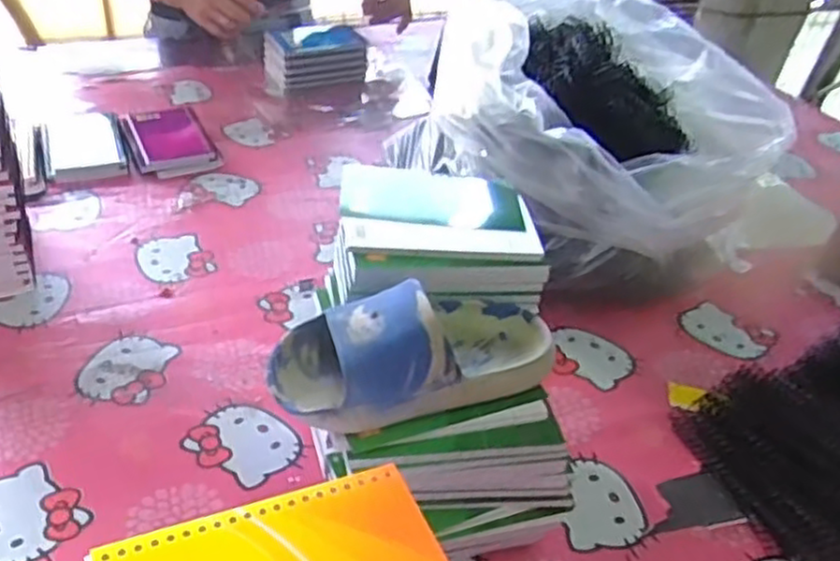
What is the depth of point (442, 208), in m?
0.51
